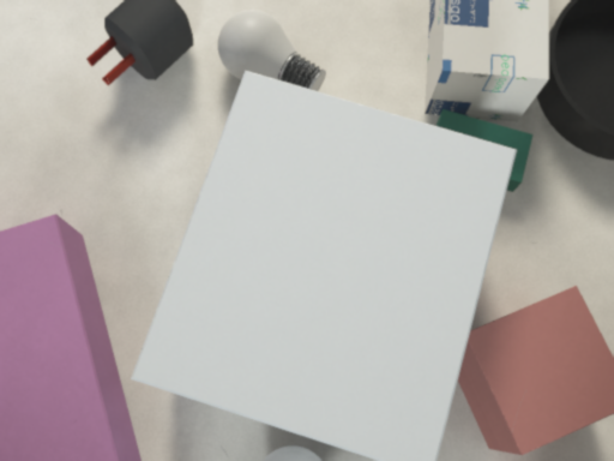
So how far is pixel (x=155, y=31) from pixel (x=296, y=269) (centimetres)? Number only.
14.3
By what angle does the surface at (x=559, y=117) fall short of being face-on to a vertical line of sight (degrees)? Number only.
88
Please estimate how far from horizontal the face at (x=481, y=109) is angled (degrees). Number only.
90
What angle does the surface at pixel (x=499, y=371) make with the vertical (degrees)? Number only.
90
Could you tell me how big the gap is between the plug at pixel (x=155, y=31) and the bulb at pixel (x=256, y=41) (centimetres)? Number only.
1.3
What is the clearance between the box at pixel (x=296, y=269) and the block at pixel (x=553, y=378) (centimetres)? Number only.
0.4
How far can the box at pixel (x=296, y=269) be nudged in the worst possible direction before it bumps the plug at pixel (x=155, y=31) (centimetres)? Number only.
5.8
